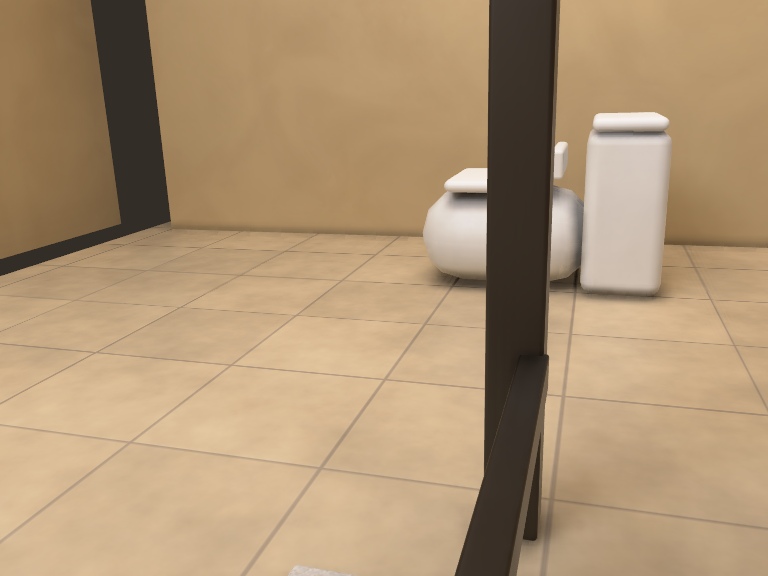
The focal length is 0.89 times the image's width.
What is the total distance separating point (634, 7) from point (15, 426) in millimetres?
1875

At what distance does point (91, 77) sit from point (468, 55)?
1416 millimetres

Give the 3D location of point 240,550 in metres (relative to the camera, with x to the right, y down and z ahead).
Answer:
(-0.158, 0.290, 0.759)

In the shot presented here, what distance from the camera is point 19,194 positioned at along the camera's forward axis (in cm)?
226.7

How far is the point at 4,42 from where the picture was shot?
2178 millimetres

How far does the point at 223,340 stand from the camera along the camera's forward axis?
1.412m

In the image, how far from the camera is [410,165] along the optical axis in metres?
2.286

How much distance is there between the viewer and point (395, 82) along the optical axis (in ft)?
7.302

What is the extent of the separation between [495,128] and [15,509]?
2.395ft

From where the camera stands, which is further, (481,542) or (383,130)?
(383,130)

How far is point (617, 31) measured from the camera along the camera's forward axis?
2.001m

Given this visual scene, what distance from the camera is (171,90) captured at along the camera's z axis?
96.95 inches

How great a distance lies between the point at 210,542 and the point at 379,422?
0.338 m

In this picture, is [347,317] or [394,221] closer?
[347,317]

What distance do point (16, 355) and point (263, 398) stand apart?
1.897ft

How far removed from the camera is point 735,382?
3.747ft

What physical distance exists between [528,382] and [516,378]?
0.044ft

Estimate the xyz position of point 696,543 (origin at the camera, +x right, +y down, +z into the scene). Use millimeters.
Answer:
(340, 278, 748)

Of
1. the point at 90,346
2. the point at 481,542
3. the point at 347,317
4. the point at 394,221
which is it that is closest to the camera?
the point at 481,542

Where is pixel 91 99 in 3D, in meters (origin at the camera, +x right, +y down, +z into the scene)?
(-1.091, -0.703, 2.566)

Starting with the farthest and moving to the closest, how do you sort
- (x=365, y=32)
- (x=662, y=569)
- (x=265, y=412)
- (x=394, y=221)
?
(x=394, y=221), (x=365, y=32), (x=265, y=412), (x=662, y=569)

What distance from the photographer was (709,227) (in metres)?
2.074

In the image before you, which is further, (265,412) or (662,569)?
(265,412)
